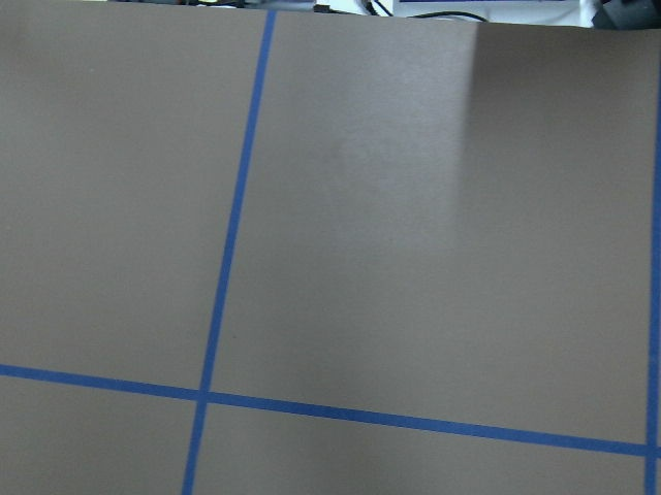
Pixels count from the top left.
distance the spot at pixel (622, 416) to the spot at pixel (158, 472) (mm):
409
viewer distance to the spot at pixel (135, 278) (mm):
456
the spot at pixel (622, 416) distance from lens (mm):
408
the spot at pixel (323, 154) camera distance (mm):
465
the spot at pixel (135, 278) / the spot at pixel (83, 424) distance (mm):
140
the spot at pixel (431, 401) ↔ the spot at pixel (293, 42) distance (mm):
374
